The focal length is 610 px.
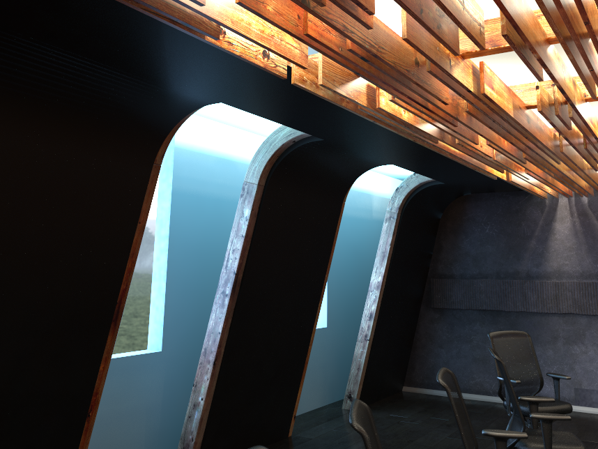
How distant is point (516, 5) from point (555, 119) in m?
2.07

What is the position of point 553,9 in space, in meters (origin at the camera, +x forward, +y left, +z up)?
(2.52, -1.11, 0.92)

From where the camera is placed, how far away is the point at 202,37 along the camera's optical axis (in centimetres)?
278

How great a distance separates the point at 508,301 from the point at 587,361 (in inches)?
50.1

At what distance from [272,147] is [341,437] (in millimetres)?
3606

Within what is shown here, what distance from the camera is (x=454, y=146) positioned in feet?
17.1

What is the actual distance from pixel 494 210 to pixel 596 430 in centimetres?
324

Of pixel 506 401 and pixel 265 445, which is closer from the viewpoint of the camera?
pixel 506 401

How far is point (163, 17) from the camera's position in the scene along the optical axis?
2.57 meters

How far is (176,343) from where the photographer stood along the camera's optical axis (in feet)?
21.7

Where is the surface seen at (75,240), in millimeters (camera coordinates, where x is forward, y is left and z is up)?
(4290, 1528, -99)

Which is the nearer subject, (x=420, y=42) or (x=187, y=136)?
(x=420, y=42)

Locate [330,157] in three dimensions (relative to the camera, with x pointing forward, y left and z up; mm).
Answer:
(6290, -328, 685)

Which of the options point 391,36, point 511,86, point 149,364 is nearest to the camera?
point 391,36

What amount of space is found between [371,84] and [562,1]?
1763mm

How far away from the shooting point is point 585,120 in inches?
167

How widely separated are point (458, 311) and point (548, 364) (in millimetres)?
1452

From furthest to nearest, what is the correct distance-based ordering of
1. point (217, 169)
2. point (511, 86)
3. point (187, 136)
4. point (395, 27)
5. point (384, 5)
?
point (217, 169) → point (187, 136) → point (511, 86) → point (395, 27) → point (384, 5)

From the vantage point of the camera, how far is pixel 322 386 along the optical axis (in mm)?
9057

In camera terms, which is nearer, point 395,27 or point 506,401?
point 395,27

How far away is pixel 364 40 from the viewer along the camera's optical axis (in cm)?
283

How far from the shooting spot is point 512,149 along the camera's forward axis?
5552 mm

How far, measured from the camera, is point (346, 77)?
3708 mm
